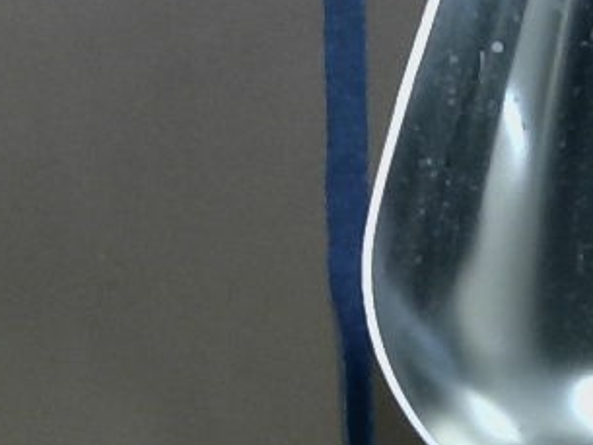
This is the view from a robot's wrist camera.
depth to the spot at <70, 150>: 21 cm.
lens-to-spot at <269, 243> distance: 21 cm.
the spot at <32, 329> range from camera: 21 cm.
range the spot at <236, 280> to the spot at <70, 150>: 5 cm.
the spot at <123, 278> camera range: 21 cm.
